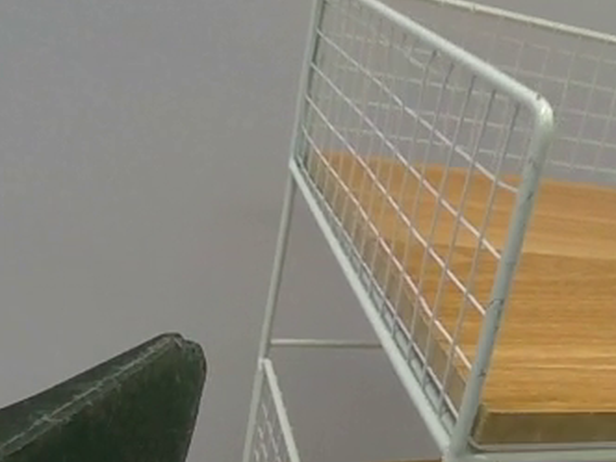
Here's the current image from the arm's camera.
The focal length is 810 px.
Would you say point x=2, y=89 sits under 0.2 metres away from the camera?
nope

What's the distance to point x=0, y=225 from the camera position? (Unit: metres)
0.417 metres, roughly.

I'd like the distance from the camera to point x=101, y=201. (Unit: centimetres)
The camera is 42.9 centimetres from point x=101, y=201.

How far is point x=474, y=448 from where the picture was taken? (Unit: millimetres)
Maybe 168 millimetres.

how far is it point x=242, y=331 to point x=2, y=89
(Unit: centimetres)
Estimated: 18.0 centimetres.

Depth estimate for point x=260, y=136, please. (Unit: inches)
17.5 inches from the camera.

